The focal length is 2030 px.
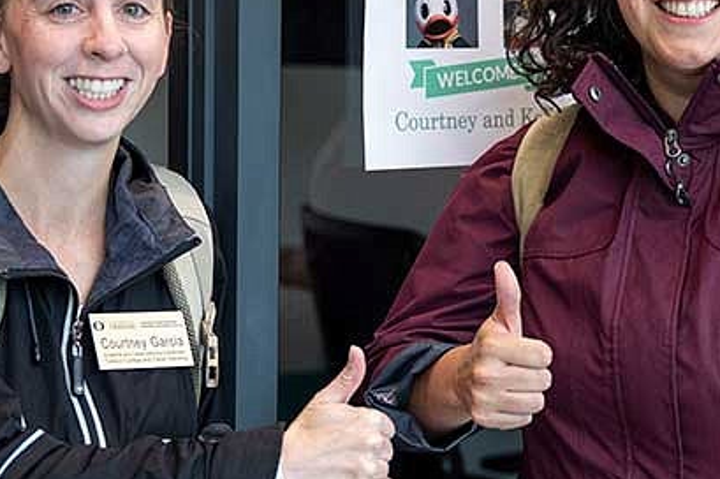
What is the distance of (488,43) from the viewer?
8.00 feet

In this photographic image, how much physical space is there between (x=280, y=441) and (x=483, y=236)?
0.45 m

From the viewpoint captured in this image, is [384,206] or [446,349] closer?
[446,349]

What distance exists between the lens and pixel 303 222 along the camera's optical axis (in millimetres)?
2368

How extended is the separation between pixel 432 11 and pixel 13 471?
91 centimetres

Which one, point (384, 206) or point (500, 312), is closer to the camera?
point (500, 312)

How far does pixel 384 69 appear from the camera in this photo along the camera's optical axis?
238cm

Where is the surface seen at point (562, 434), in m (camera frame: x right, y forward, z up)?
(0.20, 1.98, -0.19)

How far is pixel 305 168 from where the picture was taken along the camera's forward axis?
2344 millimetres

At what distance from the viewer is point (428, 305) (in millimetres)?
2095

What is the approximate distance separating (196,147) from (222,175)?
0.05 metres

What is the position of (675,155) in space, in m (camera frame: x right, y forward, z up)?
(0.31, 1.98, 0.08)

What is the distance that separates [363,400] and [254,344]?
0.77 feet

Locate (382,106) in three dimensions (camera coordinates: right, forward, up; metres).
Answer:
(0.03, 2.38, 0.16)

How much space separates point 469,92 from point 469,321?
17.5 inches

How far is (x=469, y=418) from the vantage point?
6.38 feet

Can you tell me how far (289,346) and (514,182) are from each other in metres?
0.40

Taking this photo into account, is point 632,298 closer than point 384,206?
Yes

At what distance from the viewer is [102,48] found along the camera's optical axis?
1842 mm

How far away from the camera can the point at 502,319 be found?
1882 millimetres

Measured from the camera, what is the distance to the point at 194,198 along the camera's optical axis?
2058mm
